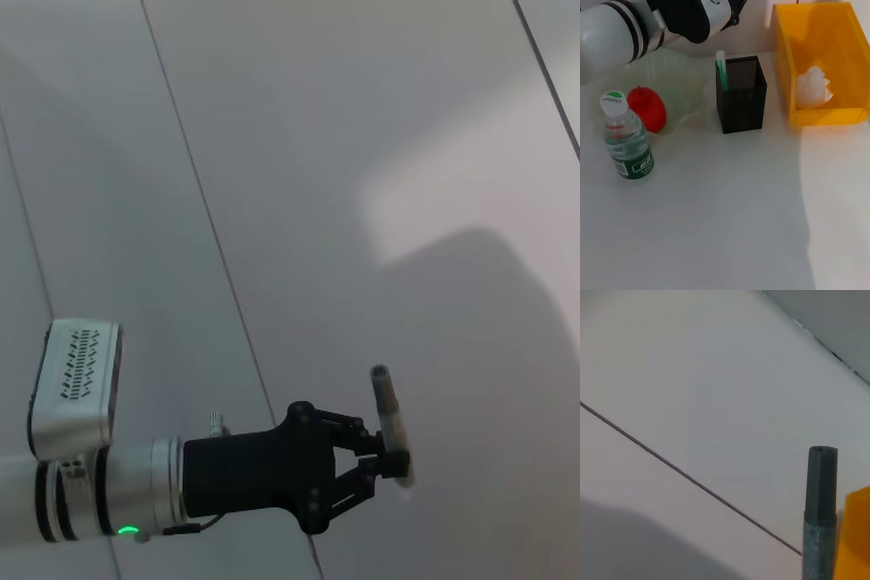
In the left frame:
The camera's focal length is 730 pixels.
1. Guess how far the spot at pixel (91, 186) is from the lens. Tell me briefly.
Approximately 102.6 cm.
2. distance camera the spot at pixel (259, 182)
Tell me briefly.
79.0 cm, roughly.
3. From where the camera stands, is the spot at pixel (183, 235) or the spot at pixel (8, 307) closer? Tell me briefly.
the spot at pixel (183, 235)
